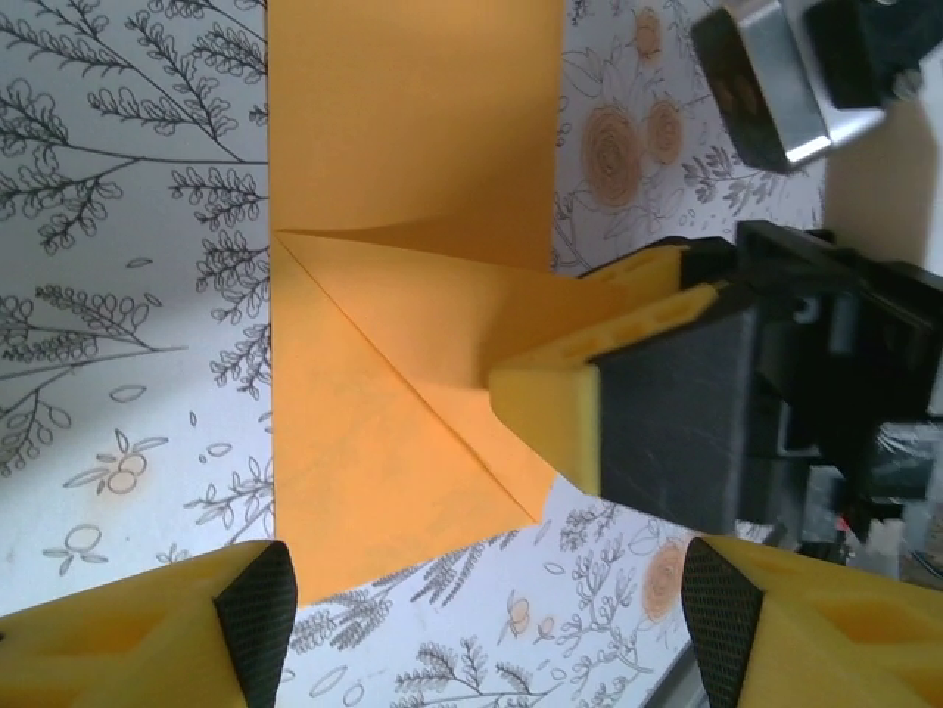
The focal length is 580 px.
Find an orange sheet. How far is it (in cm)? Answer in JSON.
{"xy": [414, 124], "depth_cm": 16.1}
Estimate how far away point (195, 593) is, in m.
0.07
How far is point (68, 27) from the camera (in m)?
0.11
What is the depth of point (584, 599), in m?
0.24
